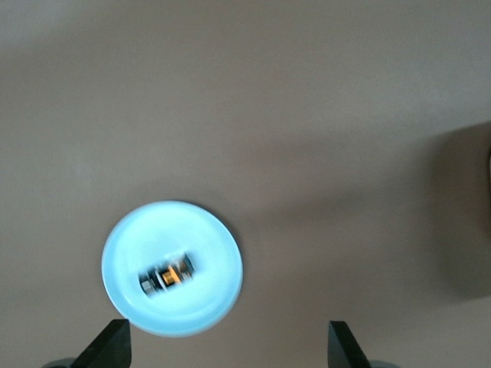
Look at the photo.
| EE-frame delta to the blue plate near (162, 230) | Left 0.109 meters, then up 0.012 meters, then forward 0.291 meters |
